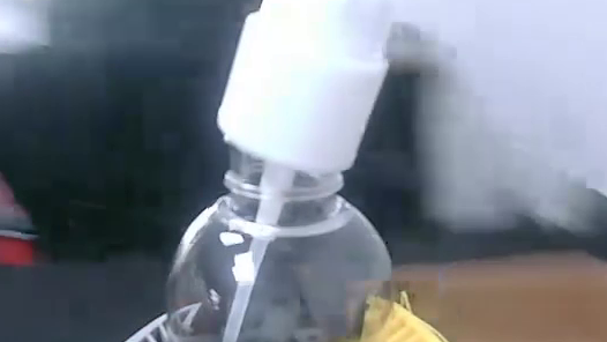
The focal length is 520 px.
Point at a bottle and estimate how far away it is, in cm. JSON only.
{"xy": [312, 332], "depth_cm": 8.6}
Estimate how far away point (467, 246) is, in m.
0.483
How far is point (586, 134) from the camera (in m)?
1.269
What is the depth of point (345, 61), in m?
0.075
